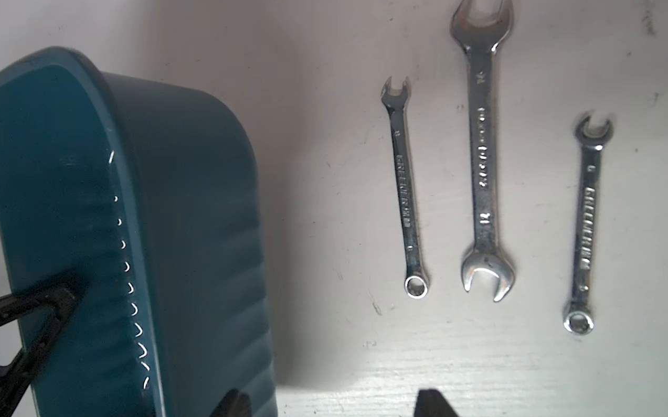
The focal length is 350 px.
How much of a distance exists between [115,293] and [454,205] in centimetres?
23.0

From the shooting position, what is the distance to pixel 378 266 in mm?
222

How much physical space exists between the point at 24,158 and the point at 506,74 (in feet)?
0.850

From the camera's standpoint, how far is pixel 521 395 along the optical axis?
0.637 ft

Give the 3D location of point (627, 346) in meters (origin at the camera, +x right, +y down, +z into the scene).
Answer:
(0.141, 0.062, 0.172)

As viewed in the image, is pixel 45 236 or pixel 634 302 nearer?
pixel 634 302

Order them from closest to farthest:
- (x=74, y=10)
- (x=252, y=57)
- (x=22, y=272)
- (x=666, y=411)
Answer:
(x=666, y=411), (x=22, y=272), (x=252, y=57), (x=74, y=10)

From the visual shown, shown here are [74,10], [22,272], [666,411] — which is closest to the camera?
[666,411]

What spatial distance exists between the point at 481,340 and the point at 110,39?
0.366 meters

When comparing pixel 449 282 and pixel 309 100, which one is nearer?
pixel 449 282

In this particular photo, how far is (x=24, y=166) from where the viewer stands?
18.9cm

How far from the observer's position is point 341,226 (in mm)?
230

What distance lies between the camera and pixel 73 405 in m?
0.223

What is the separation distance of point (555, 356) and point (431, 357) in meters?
0.064

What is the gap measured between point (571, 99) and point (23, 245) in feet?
0.980

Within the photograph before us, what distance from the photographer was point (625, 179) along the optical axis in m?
0.166

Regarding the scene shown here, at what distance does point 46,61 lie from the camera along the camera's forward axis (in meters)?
0.140

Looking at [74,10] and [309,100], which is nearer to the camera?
[309,100]

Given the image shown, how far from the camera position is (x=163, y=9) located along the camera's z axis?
27.8 centimetres

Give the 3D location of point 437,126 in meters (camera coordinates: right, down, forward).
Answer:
(0.058, -0.043, 0.199)

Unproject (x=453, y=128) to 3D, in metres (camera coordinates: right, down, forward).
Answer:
(0.066, -0.041, 0.196)

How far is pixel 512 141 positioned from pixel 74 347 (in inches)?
11.25

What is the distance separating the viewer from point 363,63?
0.701 ft
